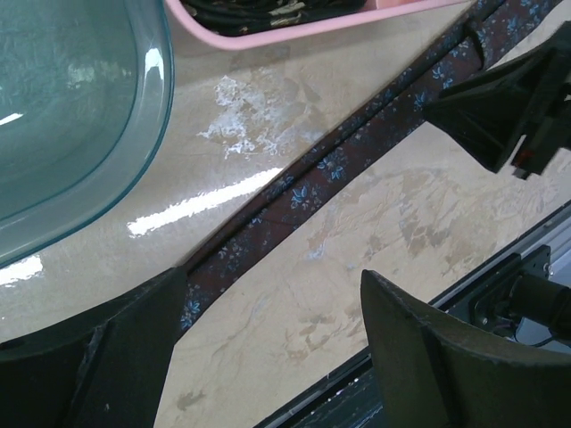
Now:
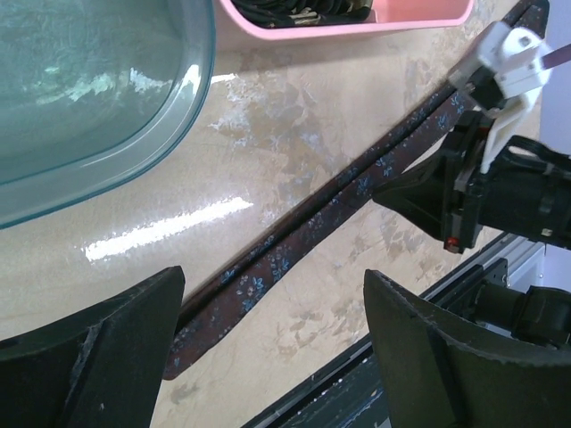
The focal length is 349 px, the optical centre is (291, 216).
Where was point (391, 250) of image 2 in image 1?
[412, 246]
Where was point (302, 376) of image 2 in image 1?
[315, 378]
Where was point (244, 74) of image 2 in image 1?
[235, 73]
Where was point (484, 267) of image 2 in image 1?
[523, 256]
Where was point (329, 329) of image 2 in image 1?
[343, 331]
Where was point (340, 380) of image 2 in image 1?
[356, 379]
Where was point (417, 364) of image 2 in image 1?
on the gripper
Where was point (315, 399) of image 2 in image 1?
[329, 399]
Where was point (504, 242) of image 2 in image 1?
[548, 227]
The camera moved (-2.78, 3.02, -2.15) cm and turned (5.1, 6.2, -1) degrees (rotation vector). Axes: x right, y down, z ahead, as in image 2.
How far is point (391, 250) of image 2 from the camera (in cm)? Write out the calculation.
Match in image 1: (412, 246)
Lens distortion: small
With the camera's turn undone = (412, 246) rotated by (-5.1, -6.2, 1) degrees = (371, 278)
Shift in y = 278 - 250 = 28 px
Pixels from centre = 278 - 216 = 62 px
Depth = (focal length × move down - pixels from centre × move ahead) / shift = (349 × 3.02 - 62 × (-2.15)) / 28 = (1053.98 - (-133.3)) / 28 = 1187.28 / 28 = 42.4 cm
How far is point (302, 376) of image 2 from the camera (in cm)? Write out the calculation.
Match in image 1: (315, 378)
Lens distortion: small
With the camera's turn undone = (315, 378) rotated by (-5.1, -6.2, 1) degrees = (274, 417)
Shift in y = 417 - 376 = 41 px
Pixels from centre = 417 - 216 = 201 px
Depth = (focal length × move down - pixels from centre × move ahead) / shift = (349 × 3.02 - 201 × (-2.15)) / 41 = (1053.98 - (-432.15)) / 41 = 1486.13 / 41 = 36.2 cm
